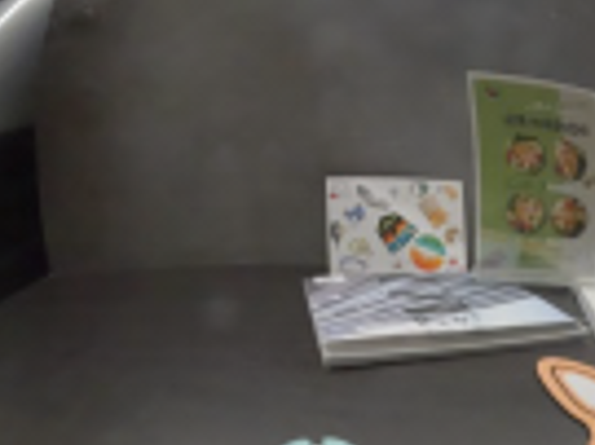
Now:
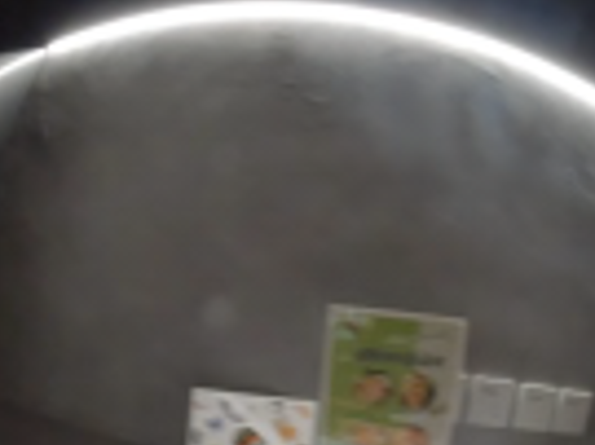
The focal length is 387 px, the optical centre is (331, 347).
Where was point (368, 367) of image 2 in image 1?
[517, 133]
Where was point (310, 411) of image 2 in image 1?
[457, 191]
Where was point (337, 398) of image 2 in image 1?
[490, 167]
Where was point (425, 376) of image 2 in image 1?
[574, 145]
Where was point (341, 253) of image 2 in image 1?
[459, 35]
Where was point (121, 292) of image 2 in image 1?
[219, 108]
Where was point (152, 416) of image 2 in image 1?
[274, 229]
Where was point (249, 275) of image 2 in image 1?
[365, 61]
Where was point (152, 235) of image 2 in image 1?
[245, 46]
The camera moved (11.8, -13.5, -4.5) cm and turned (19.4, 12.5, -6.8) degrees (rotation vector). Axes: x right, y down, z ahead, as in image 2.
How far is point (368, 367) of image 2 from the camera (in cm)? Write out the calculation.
Match in image 1: (517, 133)
Lens distortion: too large to triangulate
Depth by eye: about 58.6 cm
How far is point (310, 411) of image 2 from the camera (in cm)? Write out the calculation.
Match in image 1: (457, 191)
Lens distortion: too large to triangulate
Depth by eye: about 66.1 cm
